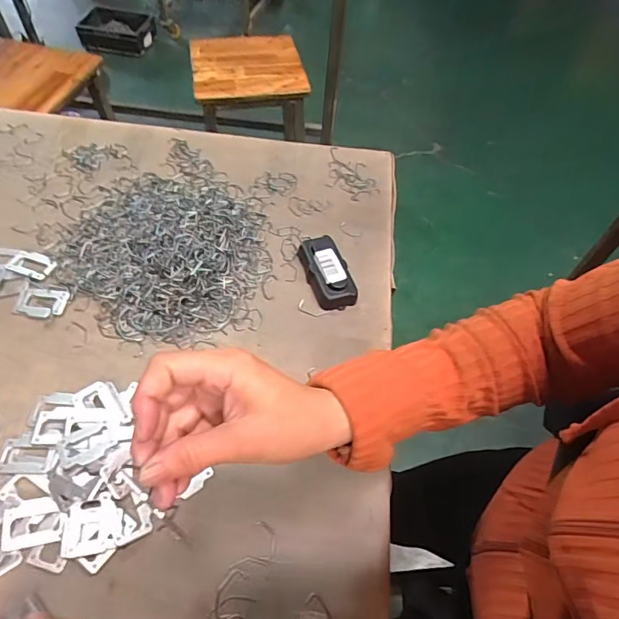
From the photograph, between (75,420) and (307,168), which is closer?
(75,420)

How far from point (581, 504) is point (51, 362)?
50.3 cm

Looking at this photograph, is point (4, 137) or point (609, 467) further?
point (4, 137)

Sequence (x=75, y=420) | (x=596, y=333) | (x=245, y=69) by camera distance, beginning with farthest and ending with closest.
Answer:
(x=245, y=69)
(x=75, y=420)
(x=596, y=333)

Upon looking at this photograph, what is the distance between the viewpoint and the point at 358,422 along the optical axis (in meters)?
0.27

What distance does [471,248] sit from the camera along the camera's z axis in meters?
1.83

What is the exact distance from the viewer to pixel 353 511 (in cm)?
42.2

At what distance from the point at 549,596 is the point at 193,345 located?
1.300 ft

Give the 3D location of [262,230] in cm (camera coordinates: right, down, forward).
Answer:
(-6.5, -11.1, 62.6)

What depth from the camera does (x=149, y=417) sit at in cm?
22.5

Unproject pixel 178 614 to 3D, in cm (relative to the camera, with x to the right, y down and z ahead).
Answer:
(-10.9, 25.3, 36.6)

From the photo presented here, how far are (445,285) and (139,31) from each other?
82.64 inches

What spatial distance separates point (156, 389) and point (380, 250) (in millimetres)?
454

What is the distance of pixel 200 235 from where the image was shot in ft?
1.90

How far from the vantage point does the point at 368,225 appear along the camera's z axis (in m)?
0.64

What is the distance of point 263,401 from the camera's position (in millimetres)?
241

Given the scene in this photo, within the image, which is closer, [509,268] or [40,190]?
[40,190]

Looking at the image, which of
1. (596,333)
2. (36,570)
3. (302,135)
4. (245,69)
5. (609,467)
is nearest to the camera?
(609,467)

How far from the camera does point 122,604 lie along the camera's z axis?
370 millimetres

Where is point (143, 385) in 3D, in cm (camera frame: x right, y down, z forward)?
(-8.4, 3.8, 22.6)

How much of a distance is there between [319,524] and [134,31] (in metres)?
2.74

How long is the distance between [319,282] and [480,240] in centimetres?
157.2

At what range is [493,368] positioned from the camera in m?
0.31
